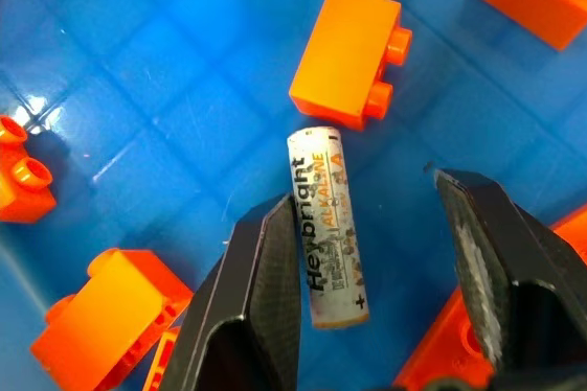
Longest visible extent of the battery?
Options: 0.026 metres | 0.049 metres
0.049 metres
How far should the jaws open to grab the battery (m)?
0.014 metres
Measure the orange block at (x=338, y=87) to the battery at (x=338, y=299), straight line.
Options: 0.027 metres | 0.014 metres | 0.052 metres
0.052 metres
